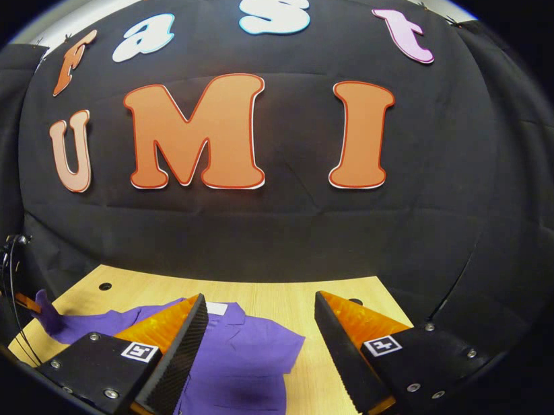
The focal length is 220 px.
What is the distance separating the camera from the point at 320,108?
42.7cm

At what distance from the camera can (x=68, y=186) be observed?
455mm

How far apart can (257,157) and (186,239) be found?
0.330 meters

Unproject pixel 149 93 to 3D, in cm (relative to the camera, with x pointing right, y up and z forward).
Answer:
(-28.9, 30.6, 37.5)

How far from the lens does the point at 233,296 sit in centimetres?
60.6

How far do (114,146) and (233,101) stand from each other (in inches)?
13.36

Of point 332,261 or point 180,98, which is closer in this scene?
point 180,98

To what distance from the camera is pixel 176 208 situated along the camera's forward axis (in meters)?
0.522

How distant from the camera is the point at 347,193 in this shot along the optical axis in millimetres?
529

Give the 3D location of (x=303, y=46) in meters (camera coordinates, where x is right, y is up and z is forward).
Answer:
(0.075, 0.418, 0.361)

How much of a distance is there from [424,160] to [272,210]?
0.460m

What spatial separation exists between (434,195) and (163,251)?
2.847 feet

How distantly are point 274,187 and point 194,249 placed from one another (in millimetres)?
319

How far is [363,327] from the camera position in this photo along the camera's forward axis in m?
0.092

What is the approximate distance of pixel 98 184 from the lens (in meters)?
0.468

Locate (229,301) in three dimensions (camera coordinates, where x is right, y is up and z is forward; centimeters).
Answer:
(-13.3, -31.9, 57.8)

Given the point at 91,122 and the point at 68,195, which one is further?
the point at 68,195

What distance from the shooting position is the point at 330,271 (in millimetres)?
668

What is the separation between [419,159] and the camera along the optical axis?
19.35 inches

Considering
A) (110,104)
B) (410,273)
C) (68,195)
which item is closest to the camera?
(110,104)

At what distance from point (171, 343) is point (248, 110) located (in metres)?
0.463

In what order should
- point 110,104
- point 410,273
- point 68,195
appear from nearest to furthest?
1. point 110,104
2. point 68,195
3. point 410,273

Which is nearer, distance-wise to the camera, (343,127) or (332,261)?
(343,127)
